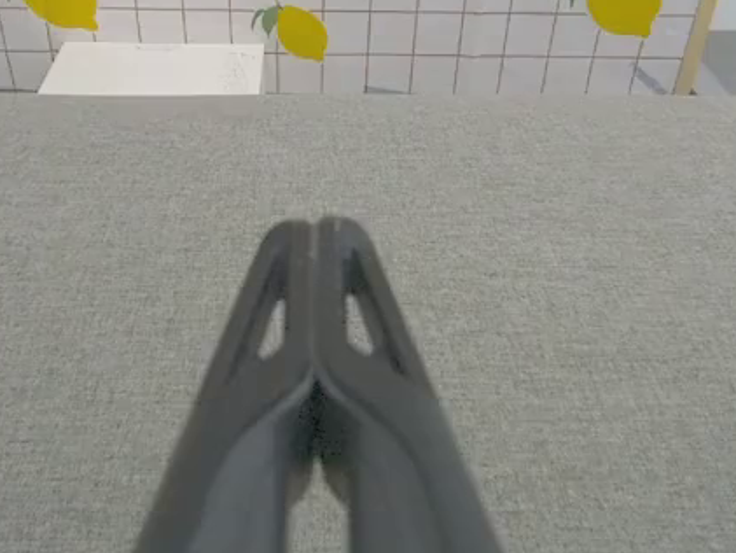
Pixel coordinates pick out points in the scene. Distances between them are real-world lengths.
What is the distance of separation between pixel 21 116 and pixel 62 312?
0.484 feet

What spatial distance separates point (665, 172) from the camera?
0.368 meters

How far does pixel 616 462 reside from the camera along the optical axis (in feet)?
0.822

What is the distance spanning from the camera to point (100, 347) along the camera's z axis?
27.5 centimetres

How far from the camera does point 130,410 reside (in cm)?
25.6

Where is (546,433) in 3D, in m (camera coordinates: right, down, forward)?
(0.050, 0.044, 0.257)

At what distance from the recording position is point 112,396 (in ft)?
0.853

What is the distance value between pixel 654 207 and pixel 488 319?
0.324 feet

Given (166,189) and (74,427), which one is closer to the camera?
(74,427)

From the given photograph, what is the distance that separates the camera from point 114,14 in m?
0.879

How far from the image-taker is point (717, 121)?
402 mm

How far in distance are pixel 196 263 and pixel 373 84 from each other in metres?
0.686

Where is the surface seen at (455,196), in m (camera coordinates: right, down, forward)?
(0.034, -0.032, 0.345)

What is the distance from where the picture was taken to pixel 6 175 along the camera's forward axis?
0.352 meters

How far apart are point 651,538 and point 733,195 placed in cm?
17.5

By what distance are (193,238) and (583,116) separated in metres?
0.191

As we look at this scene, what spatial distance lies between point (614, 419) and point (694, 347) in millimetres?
45

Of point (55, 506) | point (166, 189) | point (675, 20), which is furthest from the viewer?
point (675, 20)

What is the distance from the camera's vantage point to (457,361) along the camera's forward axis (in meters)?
0.276

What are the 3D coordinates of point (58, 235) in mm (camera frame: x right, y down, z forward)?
(-119, -16, 320)

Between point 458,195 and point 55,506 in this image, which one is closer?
point 55,506

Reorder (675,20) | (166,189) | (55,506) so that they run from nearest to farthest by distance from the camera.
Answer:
(55,506), (166,189), (675,20)
